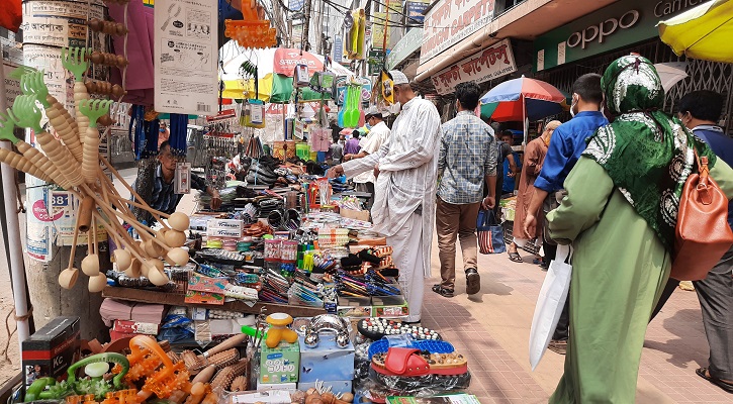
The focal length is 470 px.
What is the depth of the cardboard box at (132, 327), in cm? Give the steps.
Edges: (112, 326), (159, 329)
True size parallel to the image plane ≈ 28.5 cm
Size in the image = √((159 − 112)² + (329 − 326)²) = 47 px
Distance from the camera = focal length × true size ÷ size in the image = 470 × 28.5 ÷ 47 = 285.0 cm
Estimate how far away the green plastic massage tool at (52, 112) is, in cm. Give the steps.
Edges: (23, 67), (81, 154)
True size parallel to the image plane ≈ 35.3 cm
Size in the image = √((81 − 23)² + (154 − 67)²) = 105 px
Distance from the camera = focal length × true size ÷ size in the image = 470 × 35.3 ÷ 105 = 158.0 cm
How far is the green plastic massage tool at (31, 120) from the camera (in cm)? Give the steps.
Edges: (22, 94), (82, 183)
True size parallel to the image plane ≈ 35.0 cm
Size in the image = √((82 − 22)² + (183 − 94)²) = 107 px
Distance from the camera = focal length × true size ÷ size in the image = 470 × 35.0 ÷ 107 = 153.7 cm
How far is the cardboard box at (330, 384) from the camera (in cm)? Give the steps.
Edges: (297, 386), (352, 387)
True size parallel to the image plane ≈ 28.4 cm
Size in the image = √((352 − 297)² + (387 − 386)²) = 55 px
Distance from the camera = focal length × true size ÷ size in the image = 470 × 28.4 ÷ 55 = 242.7 cm
